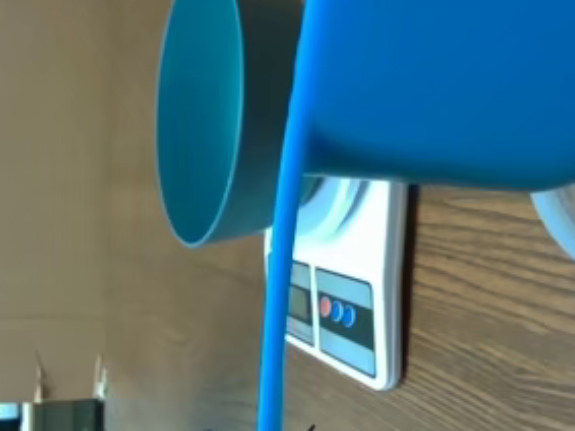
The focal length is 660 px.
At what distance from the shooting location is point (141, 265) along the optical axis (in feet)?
3.05

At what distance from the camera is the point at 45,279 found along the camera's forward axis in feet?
3.60

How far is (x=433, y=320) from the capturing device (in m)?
0.35

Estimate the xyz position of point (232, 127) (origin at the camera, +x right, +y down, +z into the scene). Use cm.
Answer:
(-3.9, -6.2, 47.1)

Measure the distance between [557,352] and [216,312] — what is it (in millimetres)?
421

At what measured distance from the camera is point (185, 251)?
2.457ft

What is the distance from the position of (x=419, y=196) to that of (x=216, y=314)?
339 millimetres

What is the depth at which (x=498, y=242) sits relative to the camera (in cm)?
30.8

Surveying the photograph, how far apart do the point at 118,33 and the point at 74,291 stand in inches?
17.41

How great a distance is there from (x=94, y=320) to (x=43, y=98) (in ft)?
1.27

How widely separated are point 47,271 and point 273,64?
0.89 m

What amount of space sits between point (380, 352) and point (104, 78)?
0.89 m

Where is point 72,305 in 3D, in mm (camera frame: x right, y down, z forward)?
(-371, 156, 1126)

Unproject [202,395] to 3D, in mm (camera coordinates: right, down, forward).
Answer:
(-89, 188, 680)

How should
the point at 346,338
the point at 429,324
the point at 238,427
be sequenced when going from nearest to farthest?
the point at 429,324
the point at 346,338
the point at 238,427

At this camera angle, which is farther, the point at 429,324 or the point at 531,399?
the point at 429,324

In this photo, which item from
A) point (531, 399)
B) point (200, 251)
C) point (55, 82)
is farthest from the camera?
point (55, 82)

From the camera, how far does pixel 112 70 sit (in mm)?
1119

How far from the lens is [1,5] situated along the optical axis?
3.357ft

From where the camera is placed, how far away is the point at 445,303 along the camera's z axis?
339mm

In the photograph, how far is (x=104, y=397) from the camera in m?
1.15

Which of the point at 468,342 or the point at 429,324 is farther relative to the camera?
the point at 429,324

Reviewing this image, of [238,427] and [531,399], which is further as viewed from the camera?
[238,427]
